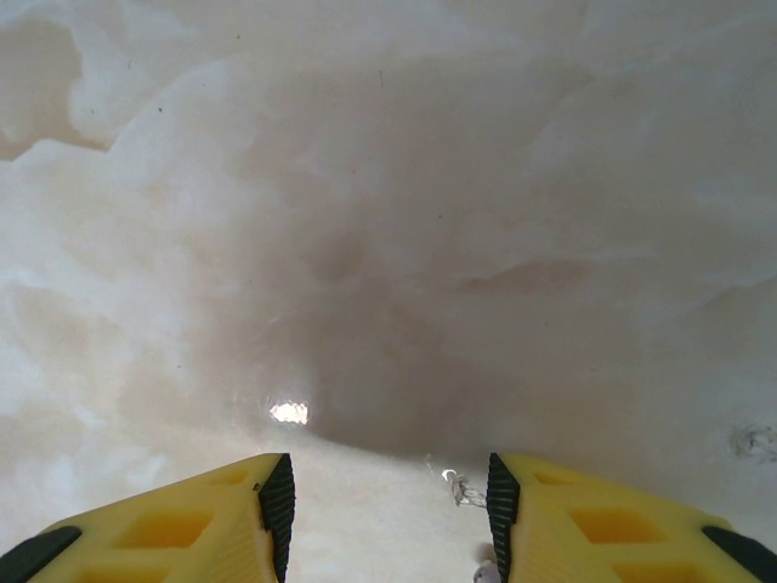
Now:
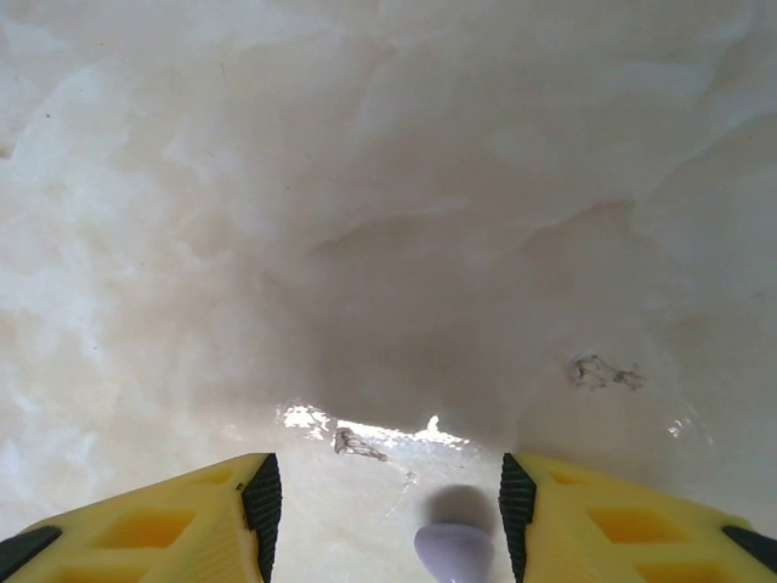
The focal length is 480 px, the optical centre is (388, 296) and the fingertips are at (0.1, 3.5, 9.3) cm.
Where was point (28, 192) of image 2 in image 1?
[123, 191]
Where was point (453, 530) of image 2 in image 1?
out of view
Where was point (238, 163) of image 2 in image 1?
[384, 183]
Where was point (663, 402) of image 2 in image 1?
out of view
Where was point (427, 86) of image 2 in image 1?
[624, 122]
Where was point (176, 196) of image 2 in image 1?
[303, 211]
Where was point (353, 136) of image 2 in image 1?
[527, 168]
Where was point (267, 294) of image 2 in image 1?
[395, 327]
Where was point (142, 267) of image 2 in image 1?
[249, 285]
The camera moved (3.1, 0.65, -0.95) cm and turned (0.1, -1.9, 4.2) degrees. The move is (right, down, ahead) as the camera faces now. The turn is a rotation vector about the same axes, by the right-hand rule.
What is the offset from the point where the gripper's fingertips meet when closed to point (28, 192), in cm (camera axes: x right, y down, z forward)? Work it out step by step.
In image 1: (123, 191)
Lens distortion: small
With the camera's turn undone = (123, 191) rotated by (-0.1, 1.9, -4.2) degrees = (137, 212)
Shift in x = 137 - 28 = 109 px
Pixels from centre = 137 - 388 = -251 px
Depth = (focal length * move right - pixels from centre * move ahead) / shift = (480 * 3.1 - (-251) * (-0.95)) / 109 = (1488 - 238.45) / 109 = 1249.55 / 109 = 11.5 cm
Right of the camera ~ -8.8 cm
Down from the camera ~ -2.5 cm
Offset = (right, down, depth) - fingertips = (-8.8, -2.5, 11.5) - (0.1, 3.5, 9.3) = (-8.9, -6.0, 2.2) cm
Between the fingers? no
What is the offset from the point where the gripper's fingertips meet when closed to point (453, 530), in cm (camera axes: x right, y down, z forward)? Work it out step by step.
In image 1: out of view, so can't triangulate
Depth ~ 10.4 cm
Right of the camera = (x - centre x) * depth / focal length = (453 - 388) * 10.4 / 480 = 1.4 cm
Down from the camera = (y - centre y) * depth / focal length = (530 - 296) * 10.4 / 480 = 5.1 cm
Offset = (right, down, depth) - fingertips = (1.4, 5.1, 10.4) - (0.1, 3.5, 9.3) = (1.3, 1.6, 1.1) cm
Between the fingers? no
